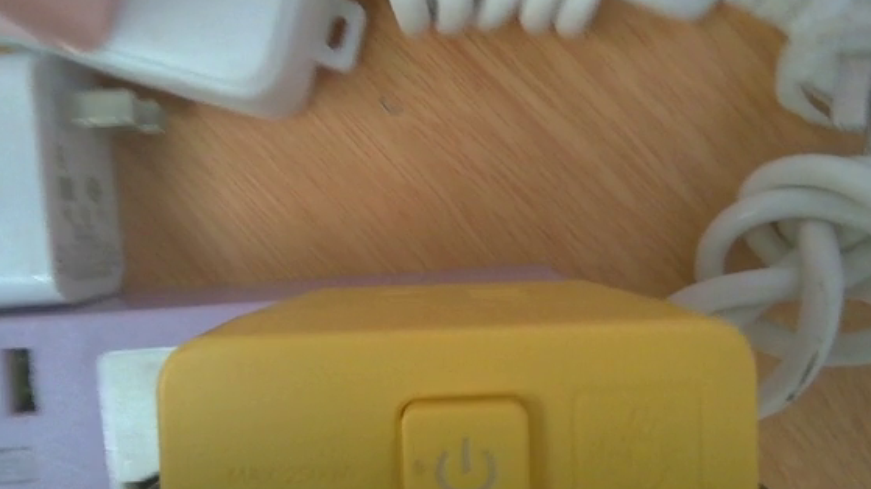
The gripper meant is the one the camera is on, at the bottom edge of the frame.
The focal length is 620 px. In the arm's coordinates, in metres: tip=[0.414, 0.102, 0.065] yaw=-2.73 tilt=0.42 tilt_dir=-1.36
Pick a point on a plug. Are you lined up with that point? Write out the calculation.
Plug: pixel (44, 232)
Where the gripper would land: (463, 472)
Error right in the image ≈ -0.077 m
Error up in the image ≈ 0.038 m
Image right, in the arm's axes = (cos(yaw), sin(yaw)) = (cos(-2.73), sin(-2.73)) = (-0.916, -0.400)
Image up, in the arm's axes = (-sin(yaw), cos(yaw)) = (0.400, -0.916)
Move = error right × image right + error up × image up = -0.077 × (-0.916, -0.400) + 0.038 × (0.400, -0.916) = (0.086, -0.004) m
Goal = tip + move = (0.414, 0.102) + (0.086, -0.004) = (0.500, 0.098) m
Distance to move = √(0.086² + (-0.004)²) = 0.086 m
Lined up (within 0.02 m)? 0.086 ≥ 0.02, so no
